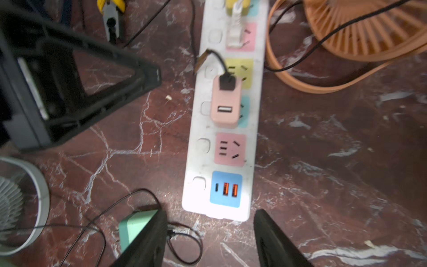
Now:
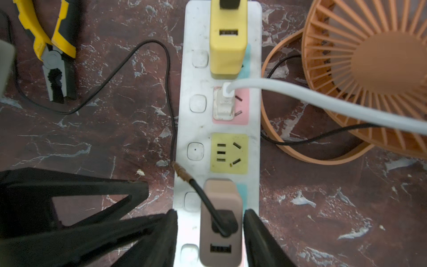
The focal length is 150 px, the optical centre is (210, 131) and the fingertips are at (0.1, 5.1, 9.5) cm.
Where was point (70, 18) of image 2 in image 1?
out of view
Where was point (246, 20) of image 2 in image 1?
out of view
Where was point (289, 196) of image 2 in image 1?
[287, 119]
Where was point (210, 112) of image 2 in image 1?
[224, 42]
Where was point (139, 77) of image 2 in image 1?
[170, 25]
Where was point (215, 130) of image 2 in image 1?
[227, 55]
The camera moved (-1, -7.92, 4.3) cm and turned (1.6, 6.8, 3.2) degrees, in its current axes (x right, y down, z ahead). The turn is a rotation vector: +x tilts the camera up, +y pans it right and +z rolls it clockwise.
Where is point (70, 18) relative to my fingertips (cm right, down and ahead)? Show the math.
In image 1: out of view, so can't triangulate
Depth ≈ 17.4 cm
Right of the camera ≈ -16.2 cm
Down from the camera ≈ -12.4 cm
From the fingertips = (right, down, depth) - fingertips = (-16.2, -12.4, 17.4) - (0.1, 5.1, 9.5) = (-16.3, -17.5, 7.9) cm
Is that point where the fingertips would close? no
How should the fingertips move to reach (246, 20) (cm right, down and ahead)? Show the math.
In image 1: out of view, so can't triangulate
Depth ≈ 10.0 cm
Right of the camera ≈ 2.4 cm
Down from the camera ≈ -7.0 cm
From the fingertips = (right, down, depth) - fingertips = (2.4, -7.0, 10.0) - (0.1, 5.1, 9.5) = (2.3, -12.1, 0.5) cm
Is that point where the fingertips would close? no
